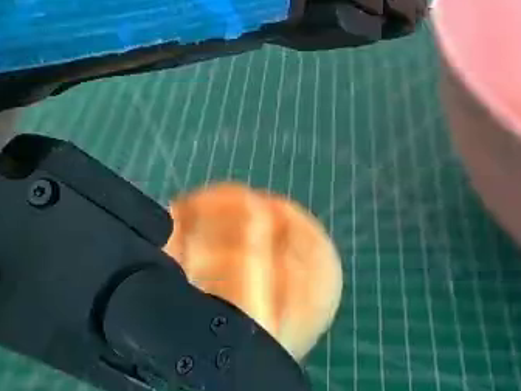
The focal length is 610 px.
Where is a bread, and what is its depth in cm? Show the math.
Position in the image: (248, 247)
Edges: (180, 197), (335, 309)
Size in the image = sqrt((335 - 180)**2 + (309 - 197)**2) = 191 px
Physical size ~ 6.8 cm
Depth = focal length * physical size / size in the image = 610 * 6.8 / 191 = 21.7 cm
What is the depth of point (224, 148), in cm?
29.9
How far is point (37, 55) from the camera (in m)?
0.061
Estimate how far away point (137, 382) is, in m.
0.091
